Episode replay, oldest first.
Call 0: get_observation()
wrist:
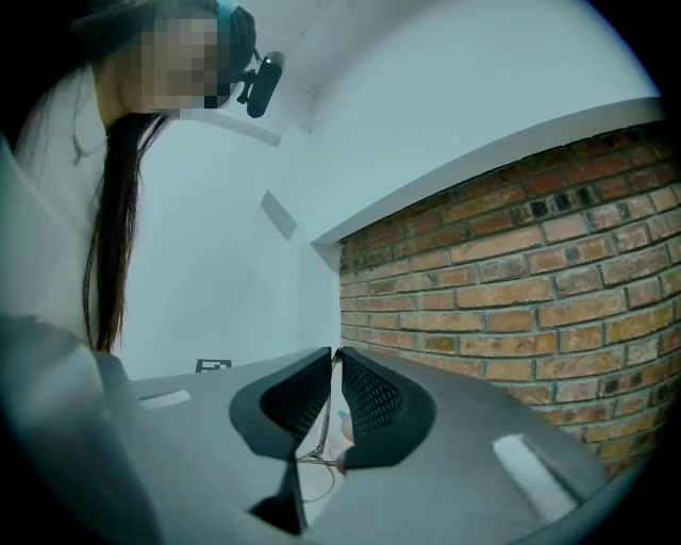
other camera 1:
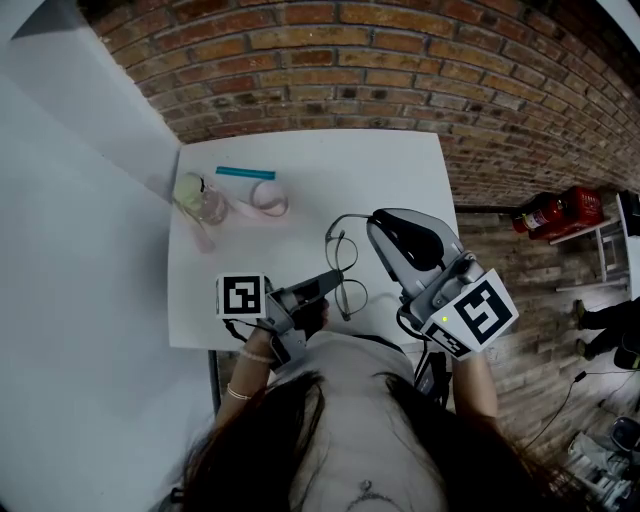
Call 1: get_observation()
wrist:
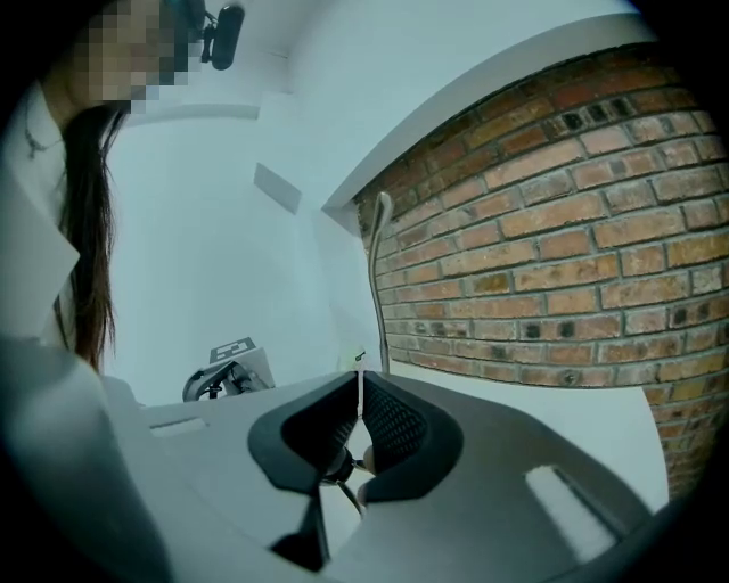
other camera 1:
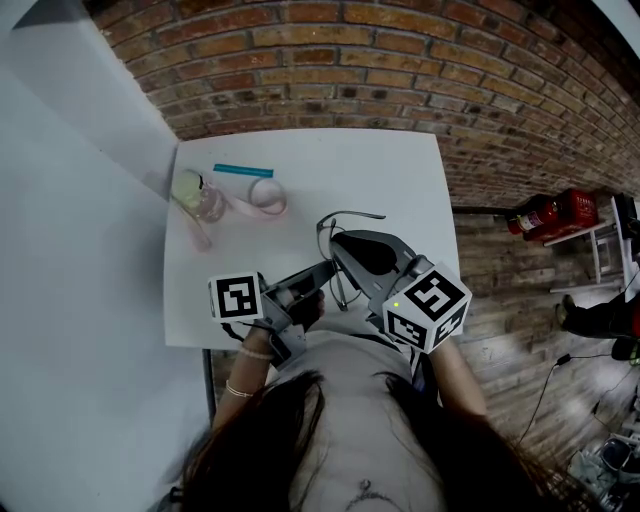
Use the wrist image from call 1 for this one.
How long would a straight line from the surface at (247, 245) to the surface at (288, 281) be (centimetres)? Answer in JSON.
{"answer_cm": 20.7}
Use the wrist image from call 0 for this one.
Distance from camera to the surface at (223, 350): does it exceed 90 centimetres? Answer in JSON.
{"answer": false}
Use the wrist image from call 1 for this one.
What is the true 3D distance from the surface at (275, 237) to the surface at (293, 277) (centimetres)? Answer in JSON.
{"answer_cm": 16.9}
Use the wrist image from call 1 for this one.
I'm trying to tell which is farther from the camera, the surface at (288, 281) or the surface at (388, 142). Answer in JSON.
{"answer": "surface at (288, 281)"}
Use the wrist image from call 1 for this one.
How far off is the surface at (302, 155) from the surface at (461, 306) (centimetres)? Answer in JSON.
{"answer_cm": 80.8}
